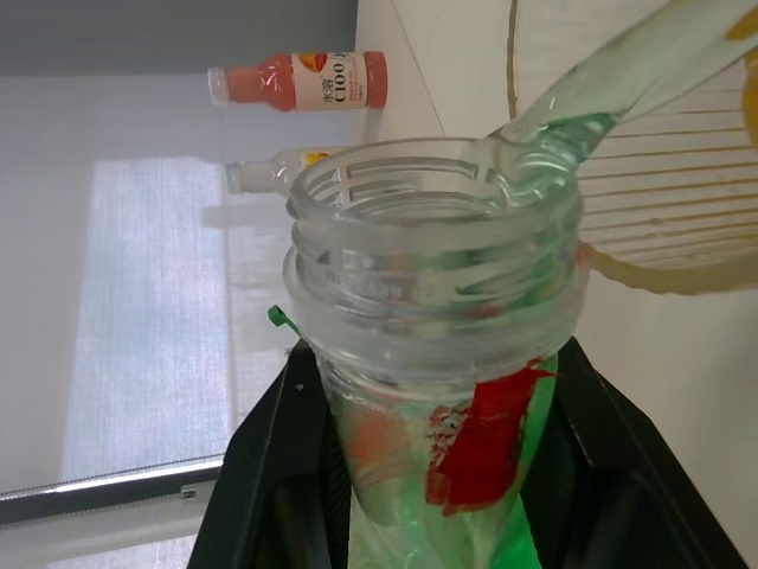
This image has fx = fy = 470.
Which has the shorter real-world length, the juice bottle or the white cap at (245,177)?
=> the white cap
The white cap at (245,177) doesn't move. Which direction in the frame, up or down, does the juice bottle have to travel to reach it?
=> down
